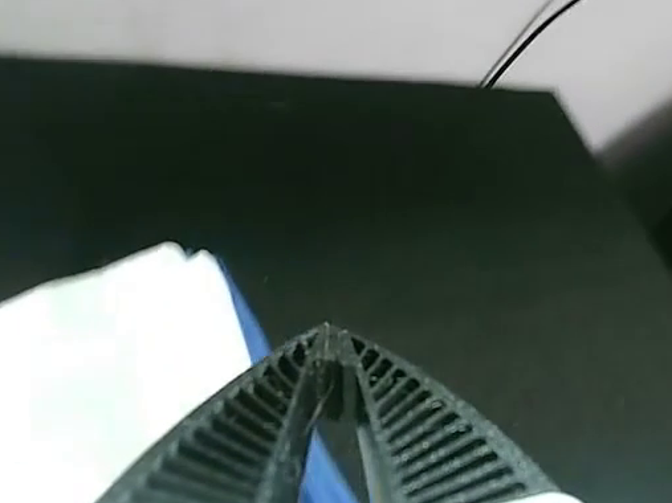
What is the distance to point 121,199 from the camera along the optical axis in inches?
10.39

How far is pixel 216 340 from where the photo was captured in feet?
0.781

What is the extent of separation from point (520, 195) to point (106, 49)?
23.0cm

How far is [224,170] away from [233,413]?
201 millimetres

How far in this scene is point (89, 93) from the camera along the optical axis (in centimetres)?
28.9

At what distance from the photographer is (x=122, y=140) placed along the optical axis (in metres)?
0.280

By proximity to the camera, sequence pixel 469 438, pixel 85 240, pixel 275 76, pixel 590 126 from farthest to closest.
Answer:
pixel 590 126 > pixel 275 76 > pixel 85 240 > pixel 469 438

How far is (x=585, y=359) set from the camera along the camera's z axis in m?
0.292

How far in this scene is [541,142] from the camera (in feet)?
1.223

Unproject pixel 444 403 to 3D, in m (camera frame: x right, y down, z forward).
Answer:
(0.019, 0.026, 0.102)

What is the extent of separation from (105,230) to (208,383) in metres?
0.079

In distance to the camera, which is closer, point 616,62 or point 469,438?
point 469,438

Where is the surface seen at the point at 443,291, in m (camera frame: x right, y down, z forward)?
(0.052, 0.020, 0.288)

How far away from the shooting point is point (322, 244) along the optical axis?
282mm

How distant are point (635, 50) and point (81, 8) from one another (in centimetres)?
34.2

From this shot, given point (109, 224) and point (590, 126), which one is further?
point (590, 126)

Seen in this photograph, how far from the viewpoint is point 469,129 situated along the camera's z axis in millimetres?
358

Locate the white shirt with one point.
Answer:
(65, 356)

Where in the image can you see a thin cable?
[569, 5]
